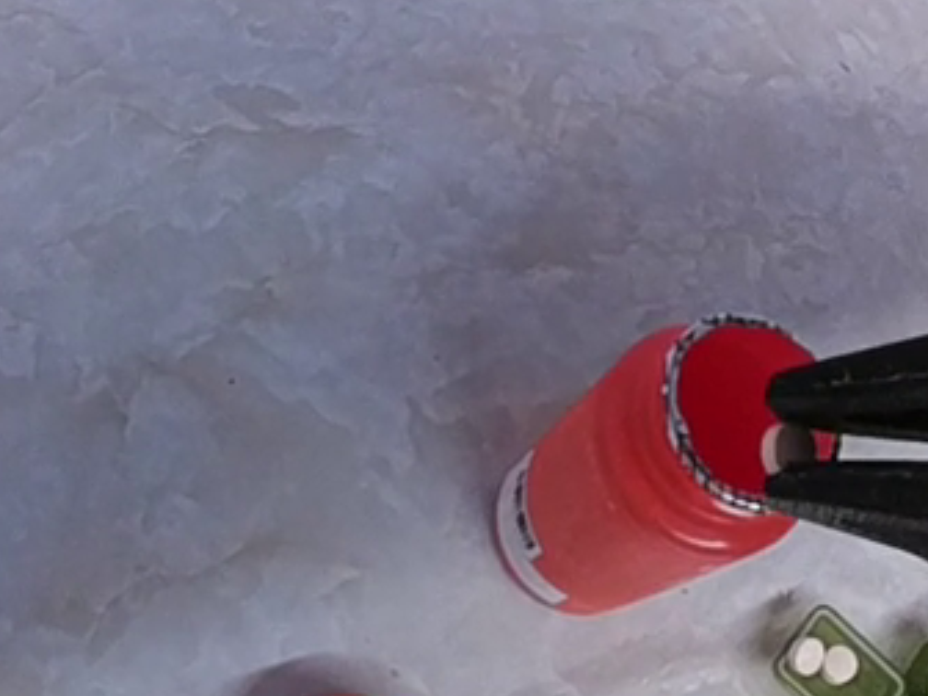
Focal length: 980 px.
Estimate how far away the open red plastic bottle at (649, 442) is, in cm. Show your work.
Physical span ≈ 4.9 cm
Edges: (617, 362), (704, 575)
Apparent span = √((704 - 617)² + (575 - 362)²) = 230 px
Depth = focal length × physical span / apparent span = 980 × 4.9 / 230 = 20.9 cm
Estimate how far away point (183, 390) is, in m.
0.269
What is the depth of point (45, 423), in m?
0.257
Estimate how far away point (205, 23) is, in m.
0.315
